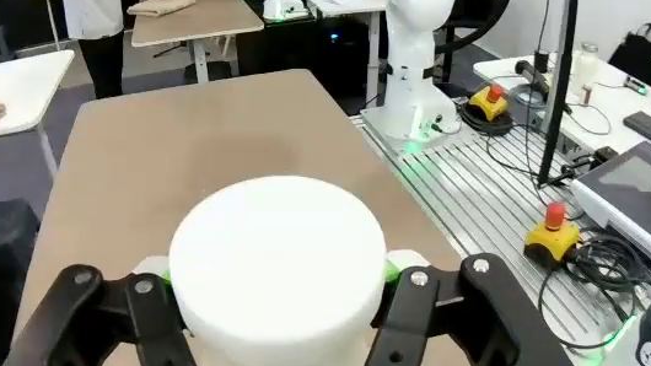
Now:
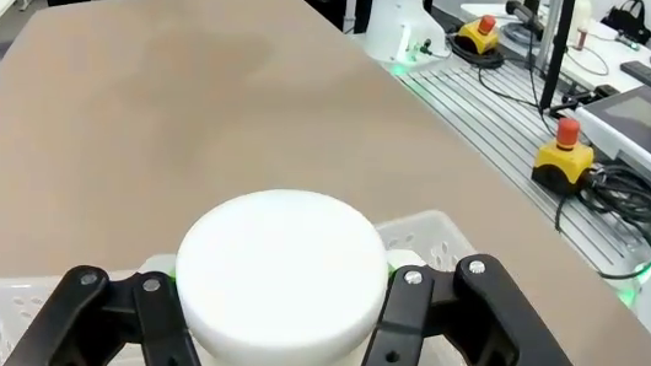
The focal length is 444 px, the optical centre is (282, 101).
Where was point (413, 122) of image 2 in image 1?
[410, 230]
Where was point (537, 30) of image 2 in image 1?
[543, 91]
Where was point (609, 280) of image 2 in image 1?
[579, 349]
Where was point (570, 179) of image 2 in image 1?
[555, 257]
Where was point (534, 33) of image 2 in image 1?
[541, 94]
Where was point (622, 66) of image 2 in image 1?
[624, 121]
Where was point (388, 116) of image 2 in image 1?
[390, 225]
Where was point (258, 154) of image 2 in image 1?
hidden
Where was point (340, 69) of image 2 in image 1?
[353, 175]
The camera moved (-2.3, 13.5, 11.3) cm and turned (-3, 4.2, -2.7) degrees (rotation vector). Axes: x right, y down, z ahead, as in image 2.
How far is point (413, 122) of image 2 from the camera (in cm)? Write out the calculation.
Same point in image 1: (410, 230)
Lens distortion: too large to triangulate
Estimated depth ≈ 50.3 cm
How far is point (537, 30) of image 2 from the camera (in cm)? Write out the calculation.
Same point in image 1: (543, 91)
Lens distortion: too large to triangulate
Estimated depth ≈ 102.1 cm
